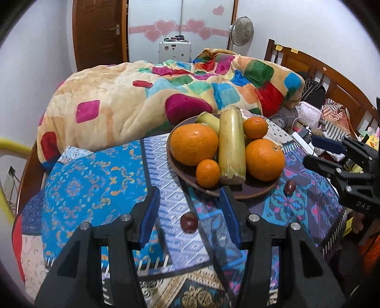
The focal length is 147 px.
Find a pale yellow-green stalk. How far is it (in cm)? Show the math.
Pixel: (231, 144)
Opposite edges: (218, 146), (245, 144)
Size in pixels = √((245 - 218)² + (146 - 144)²) = 27 px
Real size ≈ 3.5 cm
Distance from the camera = focal length · real size / size in pixels = 147 · 3.5 / 27 = 19.1 cm
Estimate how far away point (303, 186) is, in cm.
19.6
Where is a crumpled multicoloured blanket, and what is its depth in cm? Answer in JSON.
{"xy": [142, 99], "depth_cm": 43.5}
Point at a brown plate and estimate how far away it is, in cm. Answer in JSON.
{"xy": [251, 193], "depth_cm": 16.7}
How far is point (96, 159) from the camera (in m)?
0.21
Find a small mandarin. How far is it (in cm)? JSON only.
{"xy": [208, 172], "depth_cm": 16.1}
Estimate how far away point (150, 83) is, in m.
0.53
